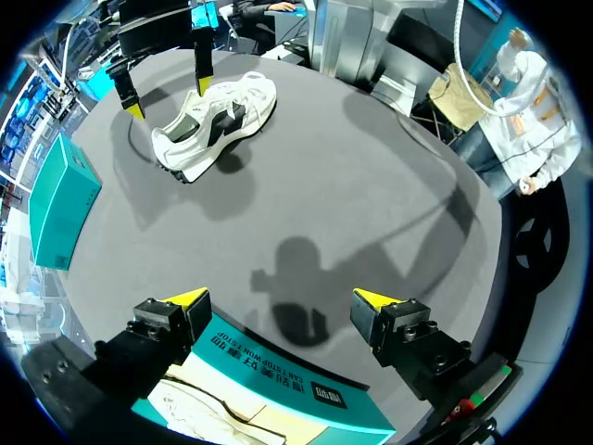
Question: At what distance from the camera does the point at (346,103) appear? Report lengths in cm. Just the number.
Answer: 40.3

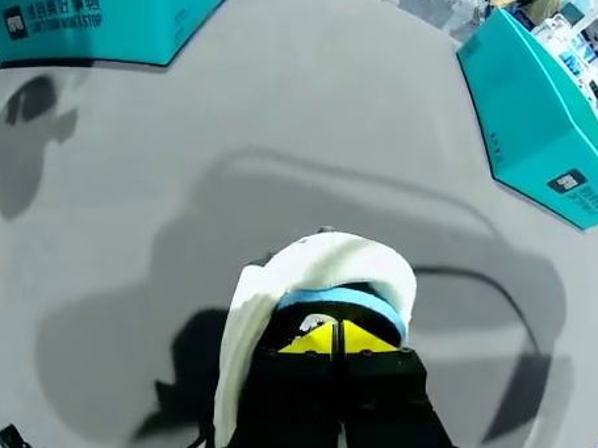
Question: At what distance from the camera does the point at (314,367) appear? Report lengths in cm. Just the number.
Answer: 7.3

